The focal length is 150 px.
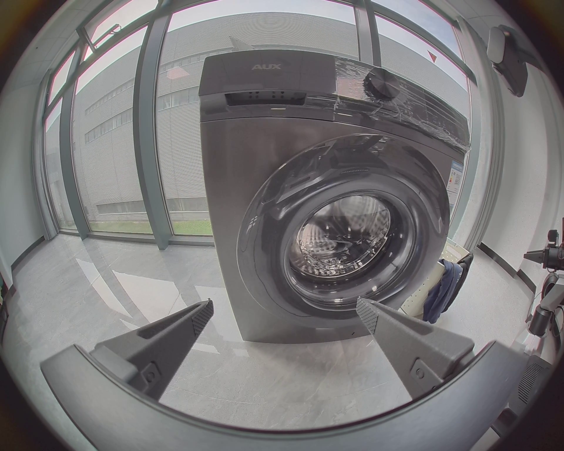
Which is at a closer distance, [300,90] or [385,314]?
[385,314]

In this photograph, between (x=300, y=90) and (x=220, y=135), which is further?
(x=220, y=135)

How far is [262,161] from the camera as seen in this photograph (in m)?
0.23

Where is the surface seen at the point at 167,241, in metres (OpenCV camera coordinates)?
(-0.935, 0.136, 1.076)

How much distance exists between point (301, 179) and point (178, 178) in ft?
3.59

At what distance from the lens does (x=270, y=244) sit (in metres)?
0.28

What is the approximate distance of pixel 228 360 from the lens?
440mm

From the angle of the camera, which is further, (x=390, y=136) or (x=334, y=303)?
(x=334, y=303)

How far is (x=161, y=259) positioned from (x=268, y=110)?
1.21 meters

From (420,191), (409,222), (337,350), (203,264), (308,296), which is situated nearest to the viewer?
(420,191)

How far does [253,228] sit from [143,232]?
4.898ft

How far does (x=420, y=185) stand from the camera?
224 mm

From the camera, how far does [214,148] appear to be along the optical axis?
220 mm

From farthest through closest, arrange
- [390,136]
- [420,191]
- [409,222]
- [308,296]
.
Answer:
[308,296] → [409,222] → [420,191] → [390,136]

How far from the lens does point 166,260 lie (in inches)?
36.49

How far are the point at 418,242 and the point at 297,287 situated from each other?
1.008 ft

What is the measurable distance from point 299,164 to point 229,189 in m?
0.12

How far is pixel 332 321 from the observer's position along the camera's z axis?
403 mm

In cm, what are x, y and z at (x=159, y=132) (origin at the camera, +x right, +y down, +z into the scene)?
(-86.2, -65.6, 78.9)

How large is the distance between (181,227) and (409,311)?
1629 millimetres

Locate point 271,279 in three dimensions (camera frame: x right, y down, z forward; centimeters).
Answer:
(-2.1, 11.3, 31.1)

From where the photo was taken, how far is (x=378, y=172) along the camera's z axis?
0.731ft

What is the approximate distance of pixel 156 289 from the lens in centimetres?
69.3
